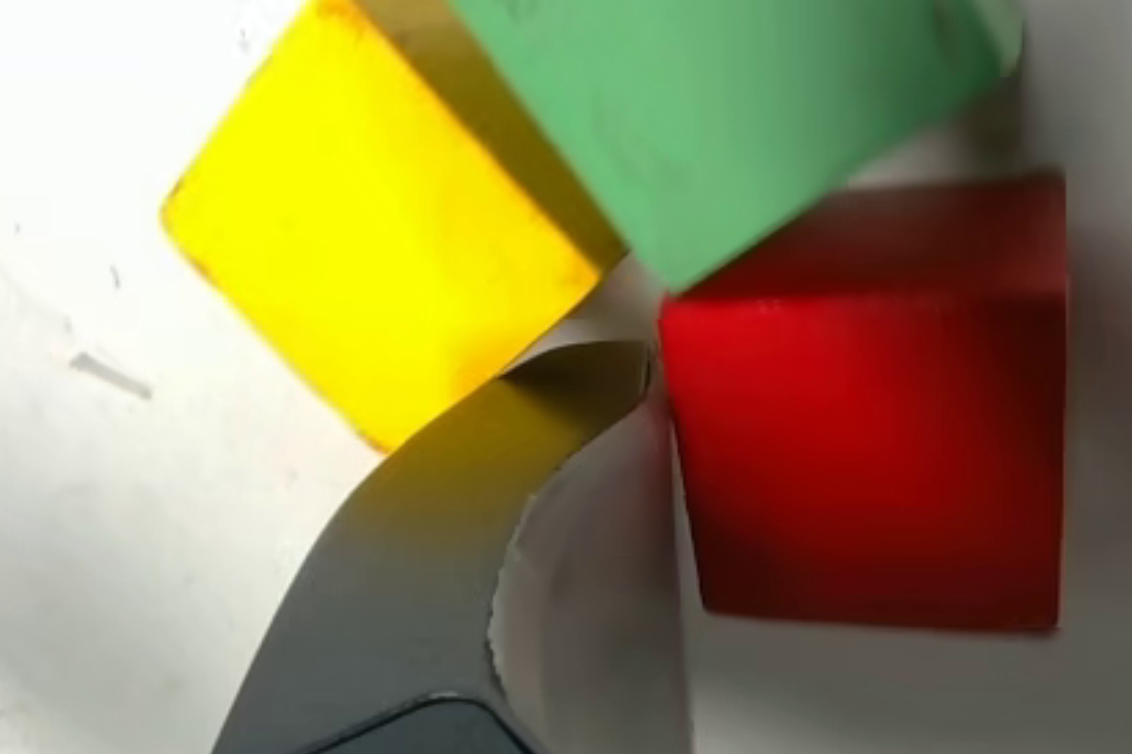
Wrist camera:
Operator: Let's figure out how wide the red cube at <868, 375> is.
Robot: about 1.6 inches
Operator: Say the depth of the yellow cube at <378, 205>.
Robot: about 4.5 inches
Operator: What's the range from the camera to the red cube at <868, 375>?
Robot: about 4.3 inches
